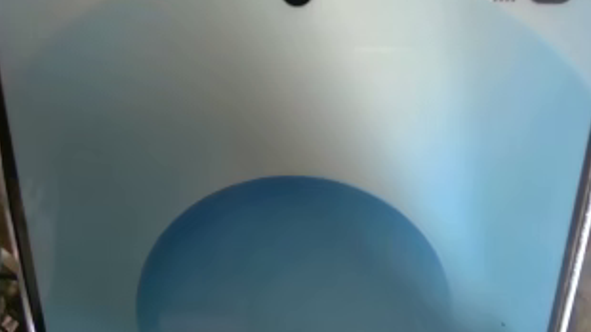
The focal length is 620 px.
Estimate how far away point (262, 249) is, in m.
0.077
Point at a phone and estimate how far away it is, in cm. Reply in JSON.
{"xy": [300, 107], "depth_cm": 7.0}
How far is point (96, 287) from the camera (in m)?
0.080
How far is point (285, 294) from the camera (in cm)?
8.0
